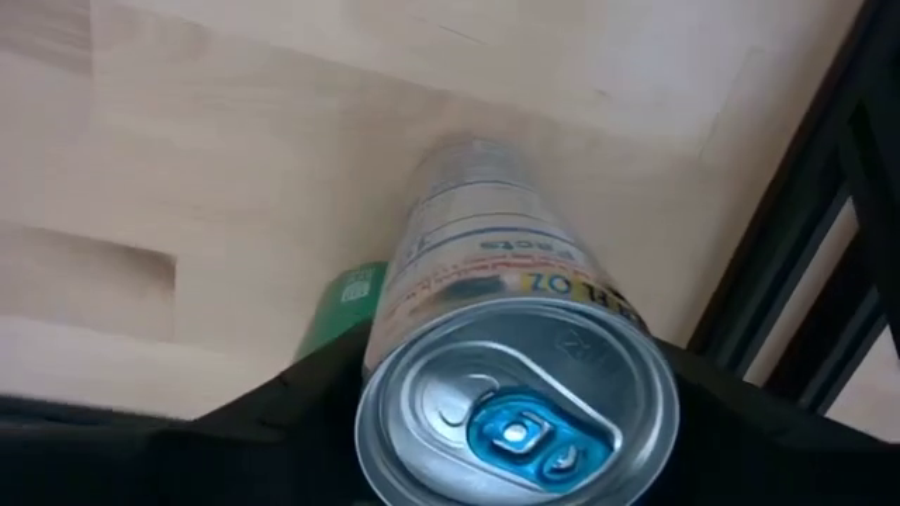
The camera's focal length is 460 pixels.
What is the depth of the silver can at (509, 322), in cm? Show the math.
Actual size ~ 4.2 cm
Edges: (376, 322), (643, 322)
Apparent size = 643 - 376 = 267 px
Distance = focal length * actual size / apparent size = 460 * 4.2 / 267 = 7.2 cm
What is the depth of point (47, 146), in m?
0.175
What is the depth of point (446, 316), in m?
0.065
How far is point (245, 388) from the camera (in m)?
0.224
